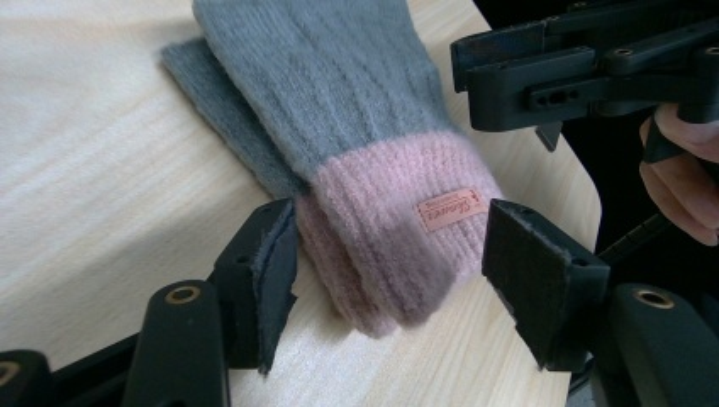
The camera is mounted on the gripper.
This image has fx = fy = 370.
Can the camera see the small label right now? Yes.
